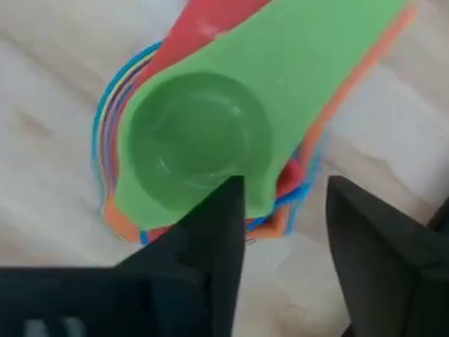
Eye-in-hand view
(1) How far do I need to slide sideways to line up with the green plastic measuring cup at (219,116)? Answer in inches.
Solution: 0.8 in to the left
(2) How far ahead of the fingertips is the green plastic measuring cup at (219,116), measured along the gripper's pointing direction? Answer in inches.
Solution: approximately 0.8 in
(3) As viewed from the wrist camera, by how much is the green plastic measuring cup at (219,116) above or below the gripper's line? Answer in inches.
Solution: 0.6 in up
